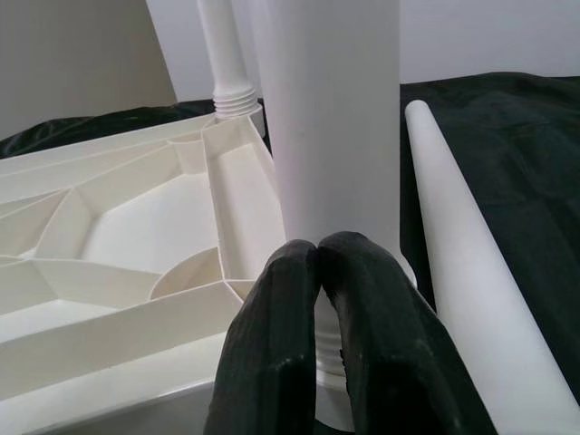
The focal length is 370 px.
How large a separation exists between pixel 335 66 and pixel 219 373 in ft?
0.244

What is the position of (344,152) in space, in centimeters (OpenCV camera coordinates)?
(1.5, -1.6, 10.0)

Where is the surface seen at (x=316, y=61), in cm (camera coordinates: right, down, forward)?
(0.6, -3.7, 9.0)

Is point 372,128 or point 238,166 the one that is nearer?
point 372,128

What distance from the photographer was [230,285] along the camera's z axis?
133 millimetres

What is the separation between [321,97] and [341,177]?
2.2 cm

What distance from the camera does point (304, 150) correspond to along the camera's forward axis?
3.94 inches

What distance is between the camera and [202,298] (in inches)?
5.46

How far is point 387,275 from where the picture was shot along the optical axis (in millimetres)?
70

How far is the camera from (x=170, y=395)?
0.400 feet

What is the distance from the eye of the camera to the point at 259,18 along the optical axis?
3.50 inches

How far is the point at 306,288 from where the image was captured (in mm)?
71

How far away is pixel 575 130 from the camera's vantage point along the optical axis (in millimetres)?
284

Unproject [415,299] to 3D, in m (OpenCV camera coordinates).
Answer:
(0.023, 0.016, 0.068)

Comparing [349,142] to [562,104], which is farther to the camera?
[562,104]

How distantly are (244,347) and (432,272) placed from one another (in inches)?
5.47

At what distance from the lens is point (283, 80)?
0.093 m

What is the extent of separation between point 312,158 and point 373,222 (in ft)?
0.092

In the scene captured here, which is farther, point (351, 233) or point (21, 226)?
point (21, 226)

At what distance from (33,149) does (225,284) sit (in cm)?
41.2

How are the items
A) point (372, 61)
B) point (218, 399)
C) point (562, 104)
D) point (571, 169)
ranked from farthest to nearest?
point (562, 104), point (571, 169), point (372, 61), point (218, 399)

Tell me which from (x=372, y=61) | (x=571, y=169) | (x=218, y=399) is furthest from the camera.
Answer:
(x=571, y=169)

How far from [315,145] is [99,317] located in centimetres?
10.6
